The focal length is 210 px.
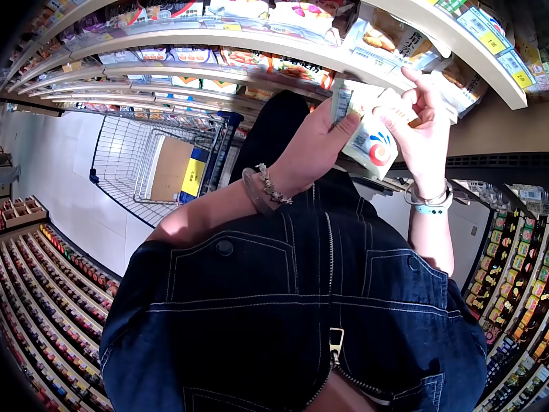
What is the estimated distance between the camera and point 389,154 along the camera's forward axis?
202 millimetres

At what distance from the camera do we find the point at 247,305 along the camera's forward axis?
0.477ft

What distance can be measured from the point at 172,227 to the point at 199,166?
67.0cm

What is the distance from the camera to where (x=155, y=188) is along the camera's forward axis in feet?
2.379

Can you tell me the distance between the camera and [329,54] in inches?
11.96

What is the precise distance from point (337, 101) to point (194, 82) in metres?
0.727

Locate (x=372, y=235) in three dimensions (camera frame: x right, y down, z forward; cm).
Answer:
(10.1, 3.0, 20.0)

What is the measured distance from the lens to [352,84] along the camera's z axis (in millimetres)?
184

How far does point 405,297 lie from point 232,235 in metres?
0.166

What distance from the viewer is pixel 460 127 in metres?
0.302

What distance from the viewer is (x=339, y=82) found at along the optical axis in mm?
186

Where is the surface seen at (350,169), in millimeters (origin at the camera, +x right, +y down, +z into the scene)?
(87, -43, 229)

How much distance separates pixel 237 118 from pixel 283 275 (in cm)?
52.3

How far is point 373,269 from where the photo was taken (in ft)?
0.546

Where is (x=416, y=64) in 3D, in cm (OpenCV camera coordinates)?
(23.3, -24.4, 23.7)

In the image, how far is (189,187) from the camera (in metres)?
0.865

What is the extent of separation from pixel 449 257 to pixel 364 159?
0.216 meters

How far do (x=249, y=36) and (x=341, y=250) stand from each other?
39.7cm
